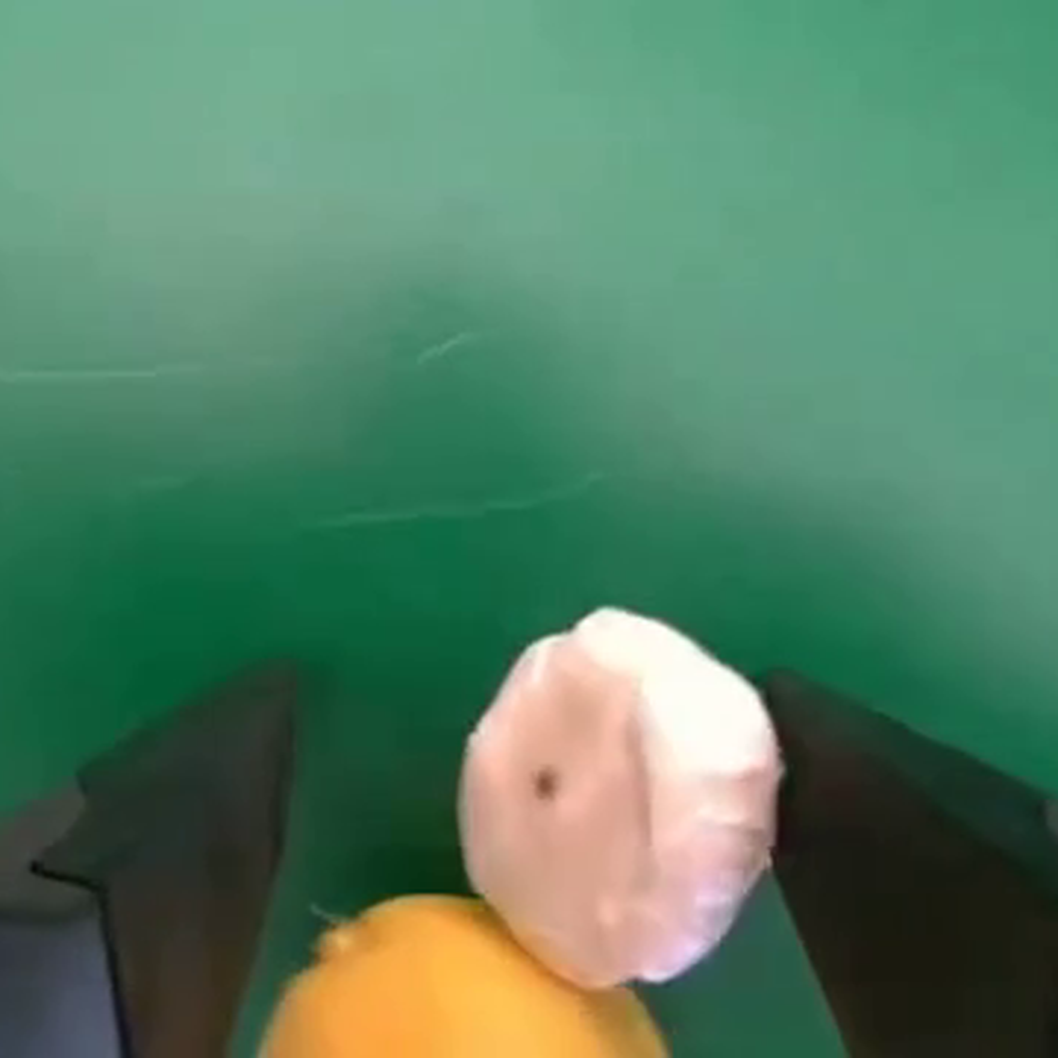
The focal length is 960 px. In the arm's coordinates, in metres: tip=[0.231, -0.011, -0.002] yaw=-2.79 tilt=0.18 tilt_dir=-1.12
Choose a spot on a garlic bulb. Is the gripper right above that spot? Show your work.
Garlic bulb: pixel (624, 794)
Going straight down, the gripper lands at: (535, 697)
Offset right in the picture ≈ 0.008 m
Offset up in the picture ≈ -0.003 m
Picture right, in the arm's axes = (cos(yaw), sin(yaw)) = (cos(-2.79), sin(-2.79)) = (-0.939, -0.344)
Picture up, in the arm's axes = (-sin(yaw), cos(yaw)) = (0.344, -0.939)
Move = offset right × picture right + offset up × picture up = 0.008 × (-0.939, -0.344) + (-0.003) × (0.344, -0.939) = (-0.009, 0.000) m
New position = tip + move = (0.231, -0.011) + (-0.009, 0.000) = (0.222, -0.011) m
Distance to move = √((-0.009)² + 0.000²) = 0.009 m
Lined up (within 0.02 m)? 0.009 < 0.02, so yes
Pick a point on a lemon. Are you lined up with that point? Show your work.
Lemon: pixel (454, 985)
Going straight down, the gripper lands at: (535, 697)
Offset right in the picture ≈ -0.009 m
Offset up in the picture ≈ -0.024 m
Picture right, in the arm's axes = (cos(yaw), sin(yaw)) = (cos(-2.79), sin(-2.79)) = (-0.939, -0.344)
Picture up, in the arm's axes = (-sin(yaw), cos(yaw)) = (0.344, -0.939)
Move = offset right × picture right + offset up × picture up = -0.009 × (-0.939, -0.344) + (-0.024) × (0.344, -0.939) = (0.000, 0.026) m
New position = tip + move = (0.231, -0.011) + (0.000, 0.026) = (0.231, 0.015) m
Distance to move = √(0.000² + 0.026²) = 0.026 m
Lined up (within 0.02 m)? 0.026 ≥ 0.02, so no
